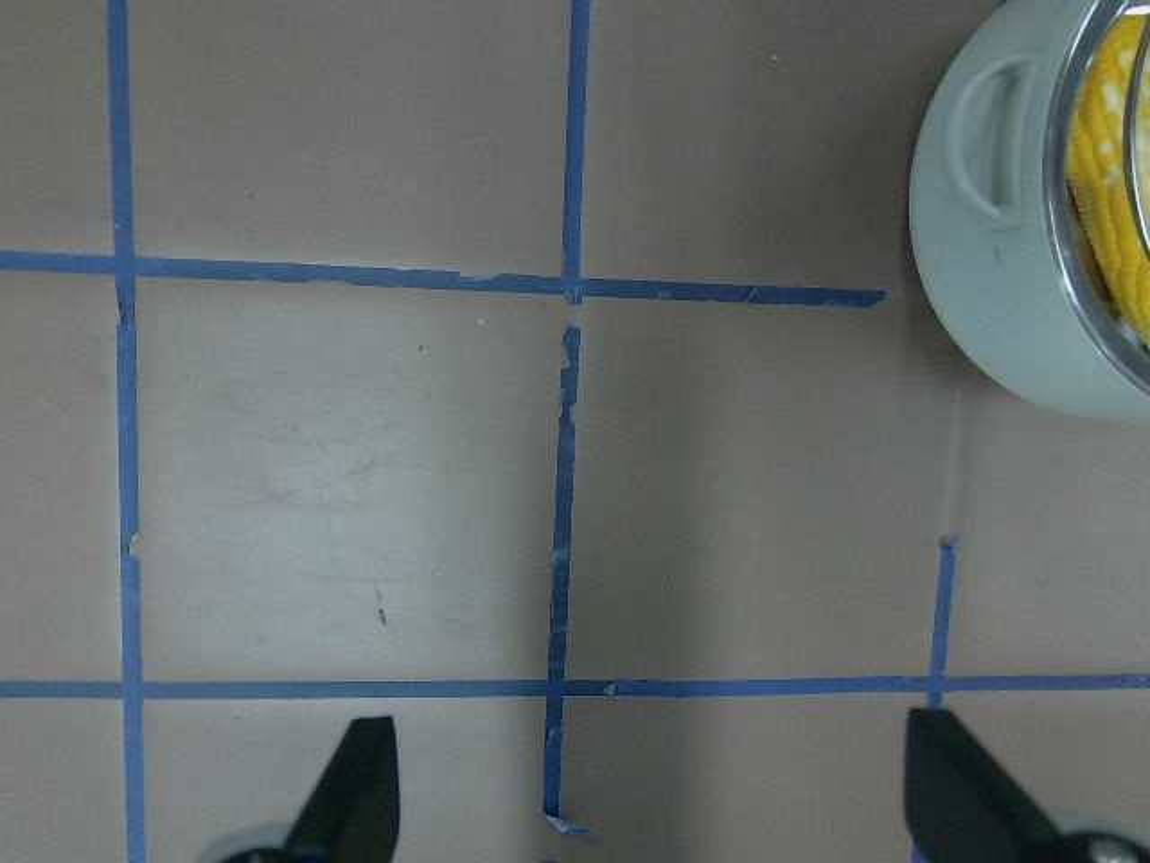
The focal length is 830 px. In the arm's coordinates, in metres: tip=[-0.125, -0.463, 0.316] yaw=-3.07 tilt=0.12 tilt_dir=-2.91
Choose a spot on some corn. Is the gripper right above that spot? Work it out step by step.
Corn: pixel (1096, 171)
Where the gripper would land: (540, 483)
Gap right in the picture ≈ 0.270 m
Gap up in the picture ≈ 0.157 m
Picture right, in the arm's axes = (cos(yaw), sin(yaw)) = (cos(-3.07), sin(-3.07)) = (-0.997, -0.072)
Picture up, in the arm's axes = (-sin(yaw), cos(yaw)) = (0.072, -0.997)
Move = gap right × picture right + gap up × picture up = 0.270 × (-0.997, -0.072) + 0.157 × (0.072, -0.997) = (-0.258, -0.176) m
Goal = tip + move = (-0.125, -0.463) + (-0.258, -0.176) = (-0.383, -0.639) m
Length of the move = √((-0.258)² + (-0.176)²) = 0.312 m
Lined up (within 0.02 m)? 0.312 ≥ 0.02, so no
